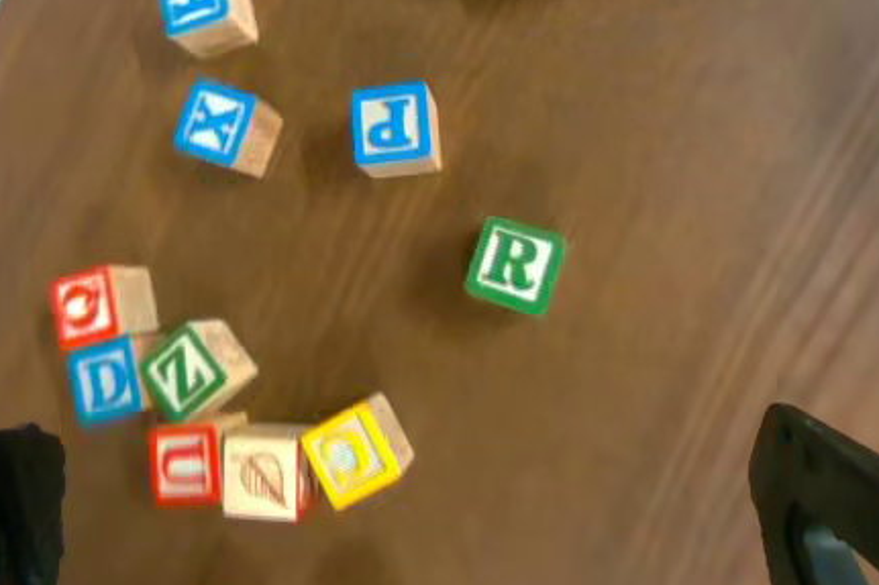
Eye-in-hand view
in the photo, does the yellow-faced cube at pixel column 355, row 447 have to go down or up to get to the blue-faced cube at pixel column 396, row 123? up
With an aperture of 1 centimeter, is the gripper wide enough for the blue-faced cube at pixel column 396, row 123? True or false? False.
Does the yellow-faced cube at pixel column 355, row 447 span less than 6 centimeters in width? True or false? True.
